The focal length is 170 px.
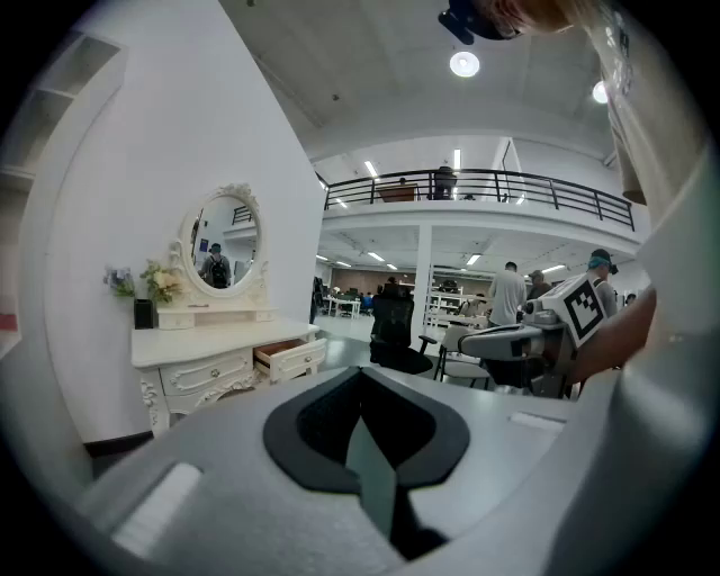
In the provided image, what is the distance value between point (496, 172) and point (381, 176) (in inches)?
104.38

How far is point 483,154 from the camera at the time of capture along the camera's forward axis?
3.574 metres

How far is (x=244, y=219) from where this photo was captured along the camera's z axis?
3.238ft

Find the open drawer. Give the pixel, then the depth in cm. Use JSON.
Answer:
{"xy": [291, 357], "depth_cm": 74.3}

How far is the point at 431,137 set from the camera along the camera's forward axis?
3.645 m

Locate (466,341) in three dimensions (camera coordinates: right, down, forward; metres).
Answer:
(0.140, 0.076, 0.198)

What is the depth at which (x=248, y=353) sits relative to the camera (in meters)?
0.683

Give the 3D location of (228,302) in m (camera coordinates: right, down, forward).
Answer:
(-0.835, 0.112, 0.913)

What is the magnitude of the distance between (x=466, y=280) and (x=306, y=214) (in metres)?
5.516

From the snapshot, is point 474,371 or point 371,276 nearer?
point 474,371

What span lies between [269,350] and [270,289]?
555 millimetres

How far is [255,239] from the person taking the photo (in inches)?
43.33

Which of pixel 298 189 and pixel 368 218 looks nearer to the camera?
pixel 298 189

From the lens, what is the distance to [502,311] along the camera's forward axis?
210.2cm

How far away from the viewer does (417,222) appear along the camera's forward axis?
3.182m

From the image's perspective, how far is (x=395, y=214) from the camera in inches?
133.94

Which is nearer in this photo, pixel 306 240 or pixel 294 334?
pixel 294 334

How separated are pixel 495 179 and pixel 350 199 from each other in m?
3.383
